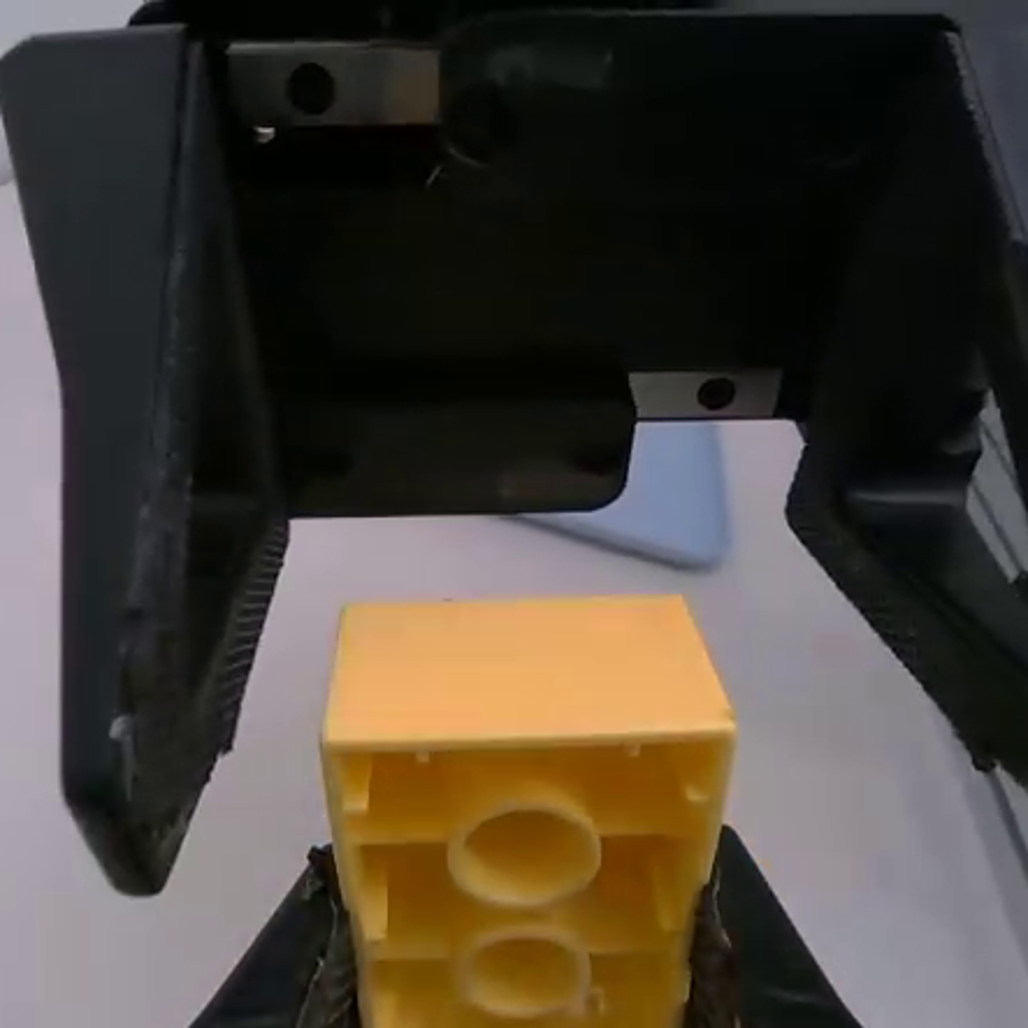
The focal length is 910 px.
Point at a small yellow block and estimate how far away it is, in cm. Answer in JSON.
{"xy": [527, 753], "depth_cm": 7.0}
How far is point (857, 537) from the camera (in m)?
0.118
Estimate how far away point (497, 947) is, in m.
0.079
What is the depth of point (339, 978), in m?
0.066
